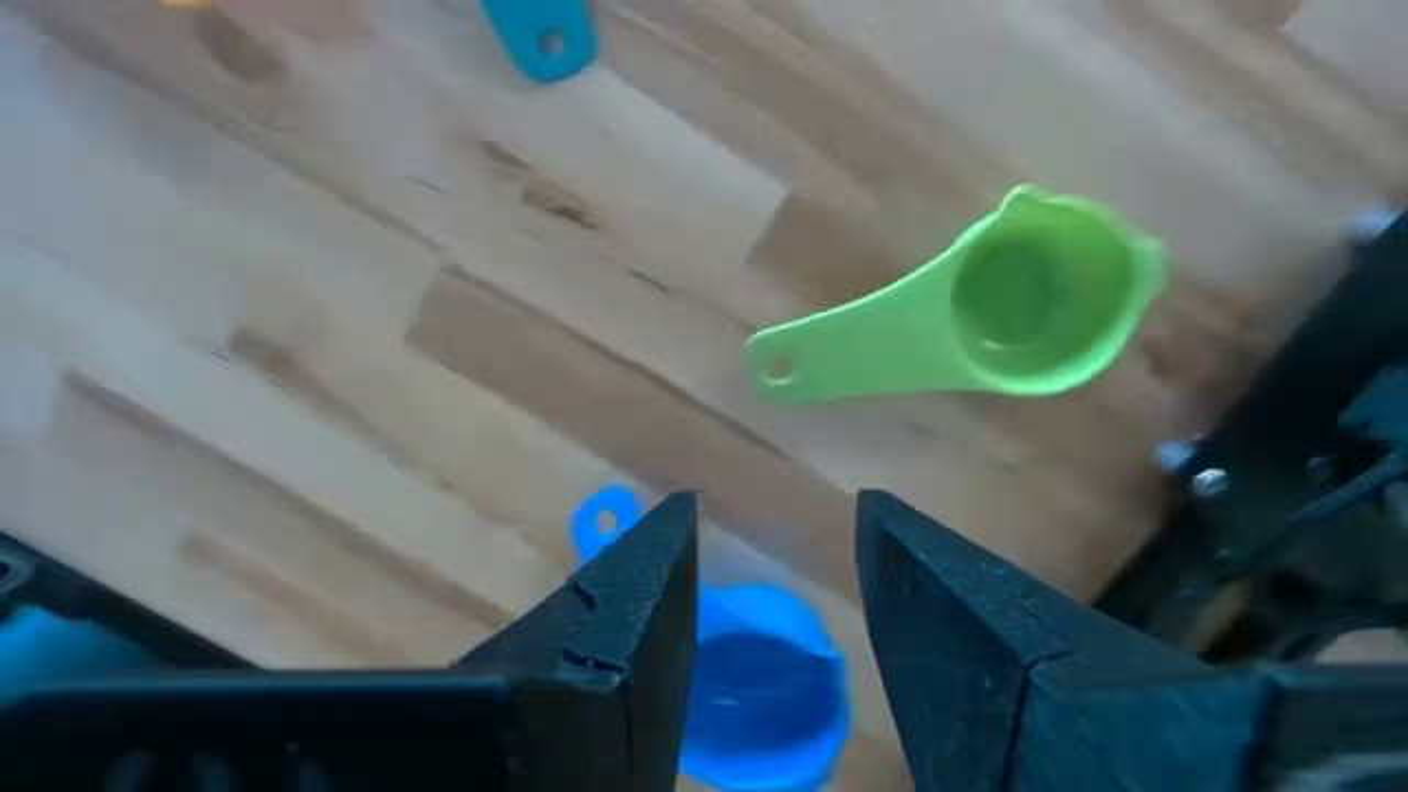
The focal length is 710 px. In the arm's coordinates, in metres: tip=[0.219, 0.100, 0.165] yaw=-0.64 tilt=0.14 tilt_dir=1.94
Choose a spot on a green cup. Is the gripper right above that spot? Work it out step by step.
Green cup: at (993, 315)
Spot straight below the gripper: (800, 332)
Gap right in the image ≈ 0.067 m
Gap up in the image ≈ 0.007 m
Image right, in the arm's axes = (cos(yaw), sin(yaw)) = (cos(-0.64), sin(-0.64)) = (0.802, -0.597)
Image up, in the arm's axes = (-sin(yaw), cos(yaw)) = (0.597, 0.802)
Move = gap right × image right + gap up × image up = 0.067 × (0.802, -0.597) + 0.007 × (0.597, 0.802) = (0.058, -0.034) m
New position = tip + move = (0.219, 0.100) + (0.058, -0.034) = (0.277, 0.066) m
Length of the move = √(0.058² + (-0.034)²) = 0.067 m
Lined up (within 0.02 m)? 0.067 ≥ 0.02, so no
